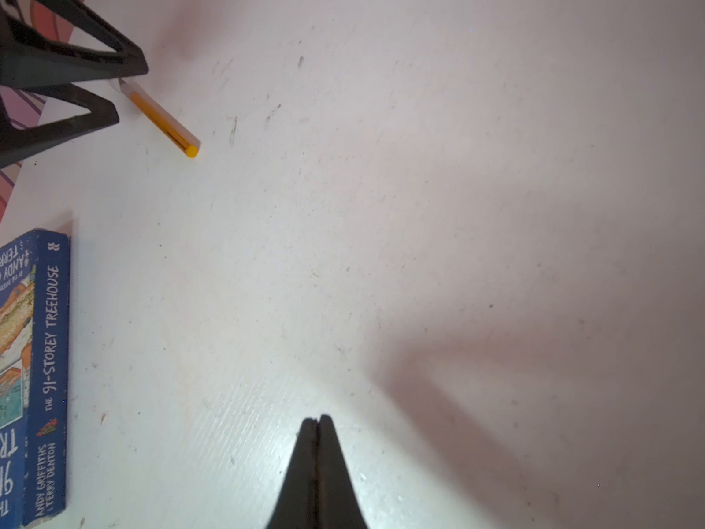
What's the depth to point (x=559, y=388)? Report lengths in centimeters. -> Point (x=559, y=388) sits about 10.1 cm away.
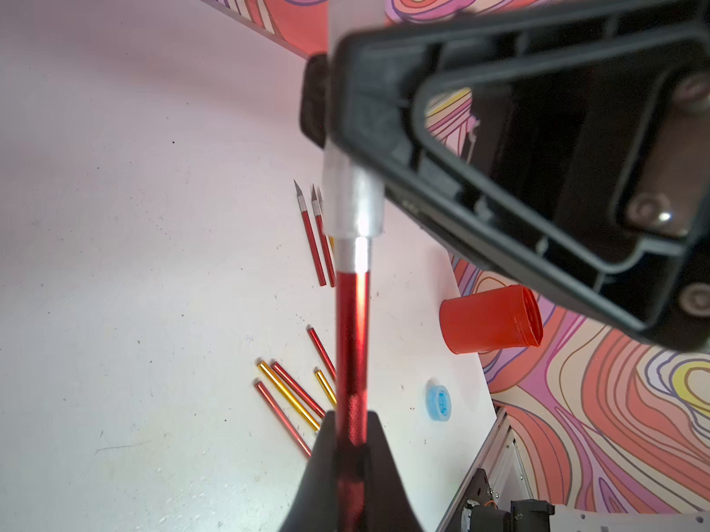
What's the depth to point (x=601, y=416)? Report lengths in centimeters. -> Point (x=601, y=416) sits about 60.4 cm away.
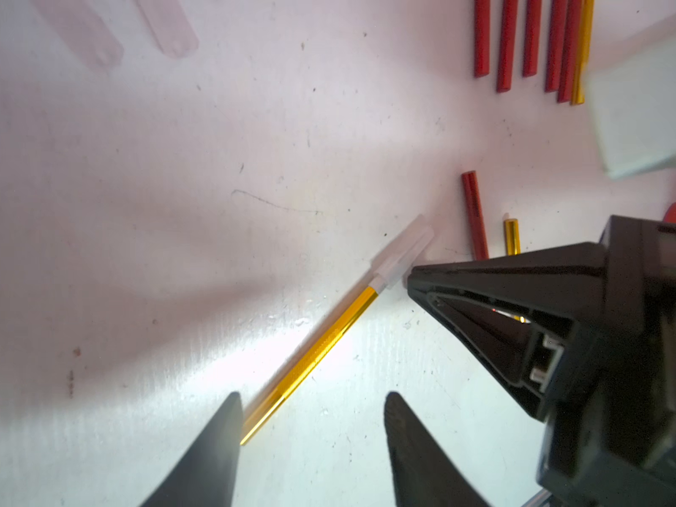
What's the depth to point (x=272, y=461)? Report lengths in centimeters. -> Point (x=272, y=461) sits about 14.1 cm away.
